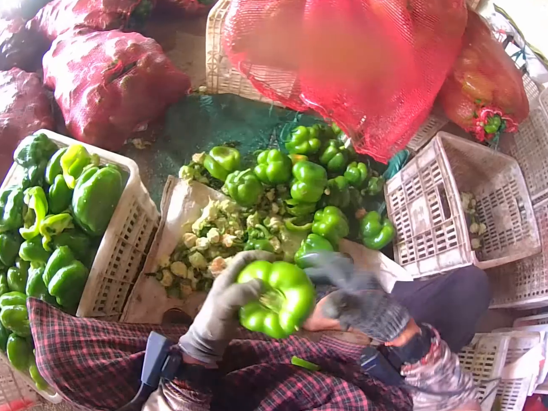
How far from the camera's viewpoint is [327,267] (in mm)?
293

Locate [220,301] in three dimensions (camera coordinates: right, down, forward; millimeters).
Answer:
(-58, 106, 268)

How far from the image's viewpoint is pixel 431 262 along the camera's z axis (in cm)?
55.9

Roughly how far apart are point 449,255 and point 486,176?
525 mm

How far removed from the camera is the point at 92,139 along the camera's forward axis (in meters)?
0.597

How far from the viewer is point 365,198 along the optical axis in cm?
77.4

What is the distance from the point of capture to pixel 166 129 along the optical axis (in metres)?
0.798

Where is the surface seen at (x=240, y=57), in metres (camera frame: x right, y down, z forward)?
(-0.063, -0.286, 0.439)

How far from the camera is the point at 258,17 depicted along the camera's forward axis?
0.386 m

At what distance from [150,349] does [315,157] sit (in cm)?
67.2

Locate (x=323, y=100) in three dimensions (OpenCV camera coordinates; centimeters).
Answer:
(10.2, -21.3, 49.1)

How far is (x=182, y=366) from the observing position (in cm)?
25.8

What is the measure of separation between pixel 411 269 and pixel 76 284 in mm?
777

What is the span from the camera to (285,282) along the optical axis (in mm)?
279

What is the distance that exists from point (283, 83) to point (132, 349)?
1.839 ft

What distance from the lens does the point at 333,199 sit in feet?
2.394
